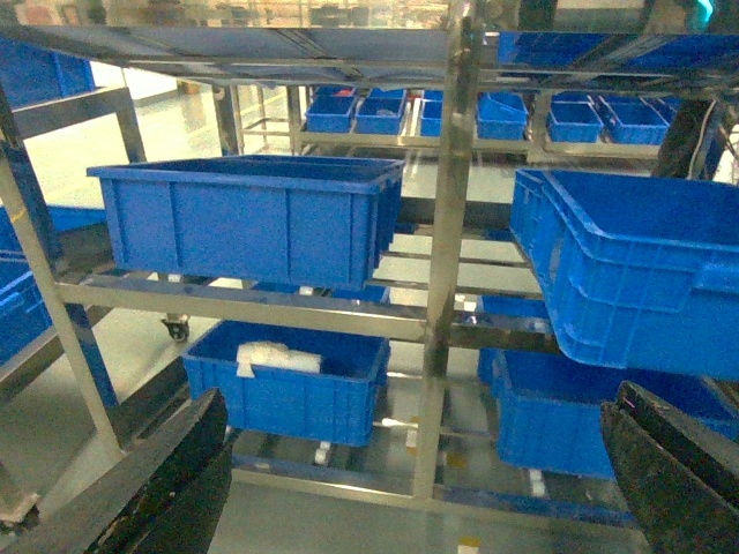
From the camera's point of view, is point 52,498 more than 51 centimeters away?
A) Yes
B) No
A
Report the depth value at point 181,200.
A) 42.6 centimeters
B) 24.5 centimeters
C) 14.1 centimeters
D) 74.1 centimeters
D
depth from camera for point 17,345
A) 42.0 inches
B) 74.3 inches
A
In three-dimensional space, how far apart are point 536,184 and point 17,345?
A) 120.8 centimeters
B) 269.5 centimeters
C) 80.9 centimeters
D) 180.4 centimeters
A
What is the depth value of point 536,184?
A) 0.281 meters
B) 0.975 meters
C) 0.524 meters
B
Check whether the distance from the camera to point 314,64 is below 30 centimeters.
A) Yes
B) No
B
